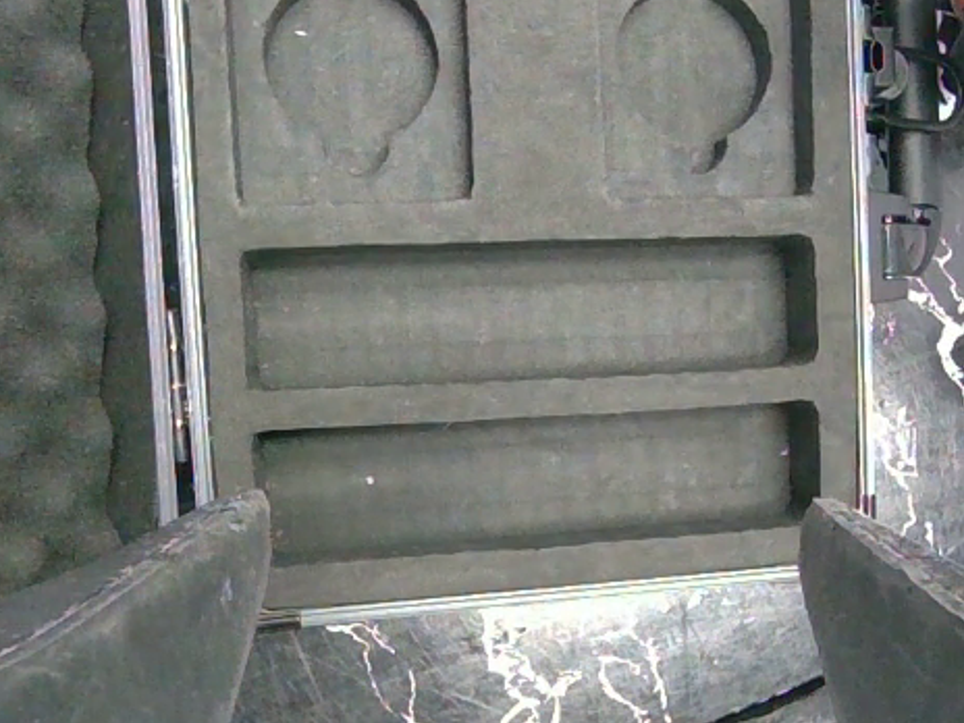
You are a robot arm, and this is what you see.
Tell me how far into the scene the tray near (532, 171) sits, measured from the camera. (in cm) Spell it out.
Twenty-six centimetres
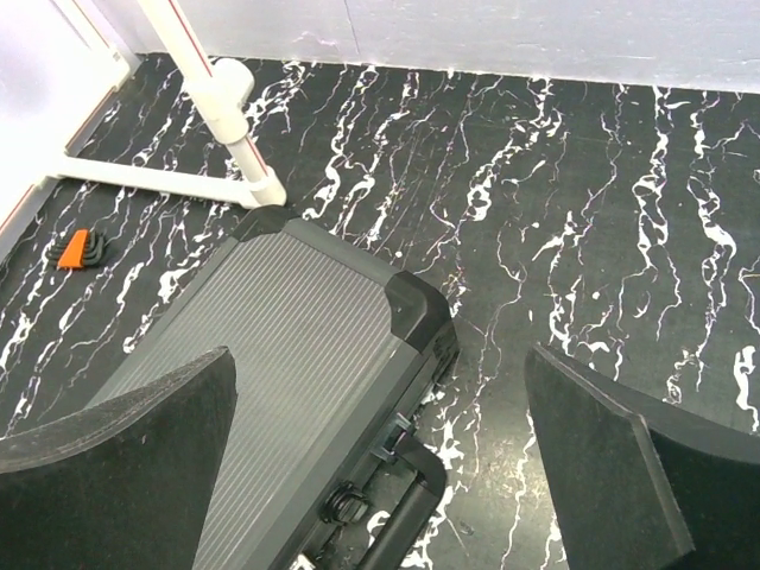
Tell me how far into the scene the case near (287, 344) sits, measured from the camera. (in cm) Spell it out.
Thirty-nine centimetres
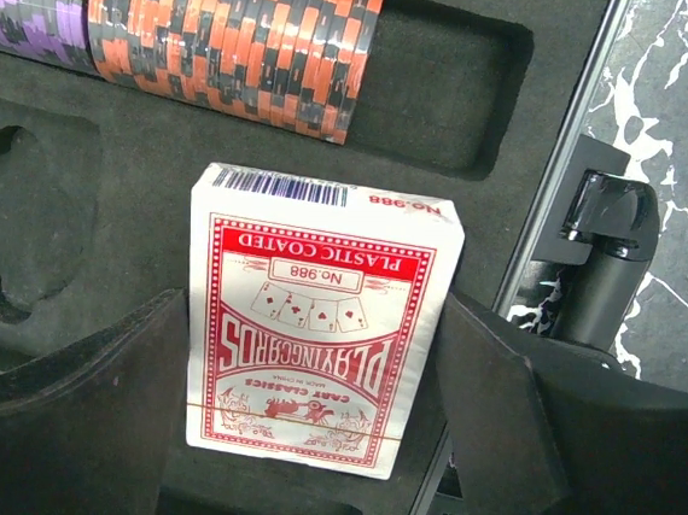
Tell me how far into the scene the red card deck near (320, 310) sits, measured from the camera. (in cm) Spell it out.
Thirteen centimetres
